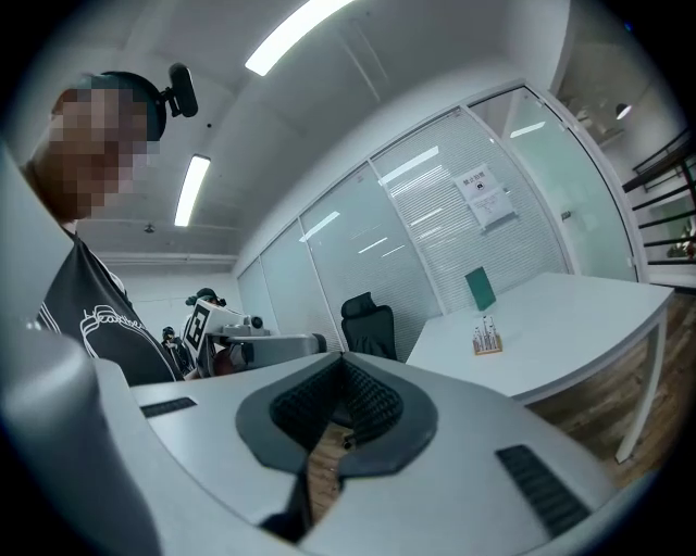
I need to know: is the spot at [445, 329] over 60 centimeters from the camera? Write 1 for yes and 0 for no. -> 1
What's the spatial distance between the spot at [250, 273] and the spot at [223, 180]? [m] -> 1.862 meters
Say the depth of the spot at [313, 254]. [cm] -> 202.2 centimeters
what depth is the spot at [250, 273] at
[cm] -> 299.4 centimeters
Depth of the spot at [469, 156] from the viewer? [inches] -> 41.1 inches
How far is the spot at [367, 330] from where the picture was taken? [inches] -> 53.1 inches
